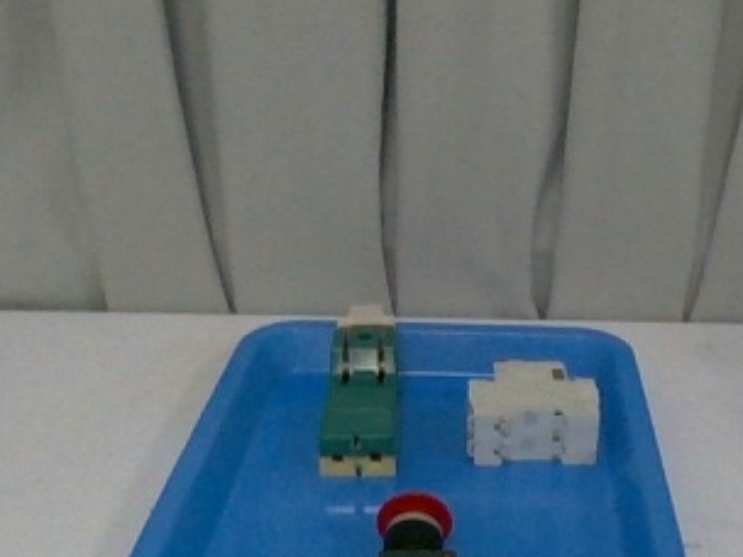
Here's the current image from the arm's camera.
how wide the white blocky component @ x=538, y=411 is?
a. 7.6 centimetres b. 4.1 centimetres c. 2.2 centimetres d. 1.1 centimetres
a. 7.6 centimetres
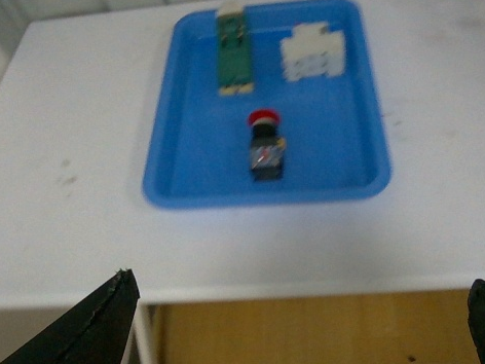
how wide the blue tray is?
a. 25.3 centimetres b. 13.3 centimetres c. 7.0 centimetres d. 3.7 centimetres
a. 25.3 centimetres
